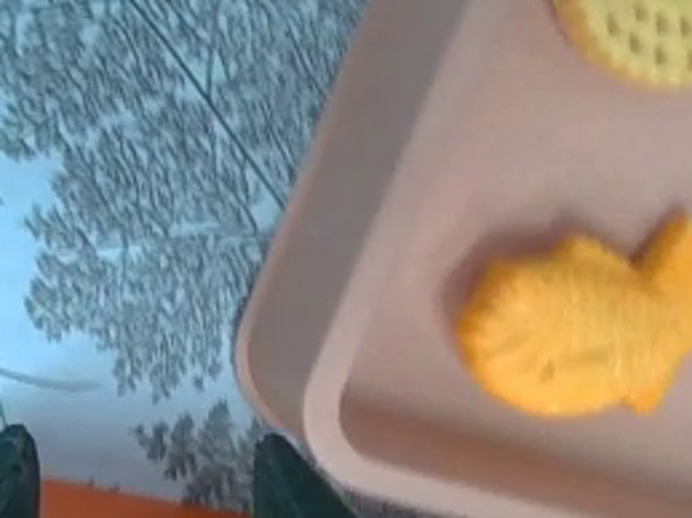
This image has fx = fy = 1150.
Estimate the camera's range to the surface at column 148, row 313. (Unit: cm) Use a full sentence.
Measured from the camera, the surface at column 148, row 313 is 24.3 cm away.
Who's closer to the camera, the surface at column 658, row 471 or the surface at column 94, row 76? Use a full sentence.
Comparing the surface at column 658, row 471 and the surface at column 94, row 76, the smaller distance from the camera belongs to the surface at column 94, row 76.
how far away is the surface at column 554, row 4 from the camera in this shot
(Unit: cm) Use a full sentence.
From the viewpoint of this photo, the surface at column 554, row 4 is 22.6 cm away.
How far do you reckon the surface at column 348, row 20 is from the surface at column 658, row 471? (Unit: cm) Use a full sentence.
Between the surface at column 348, row 20 and the surface at column 658, row 471, the distance is 12.1 cm.
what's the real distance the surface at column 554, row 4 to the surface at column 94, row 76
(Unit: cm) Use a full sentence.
Between the surface at column 554, row 4 and the surface at column 94, row 76, the distance is 8.9 cm.
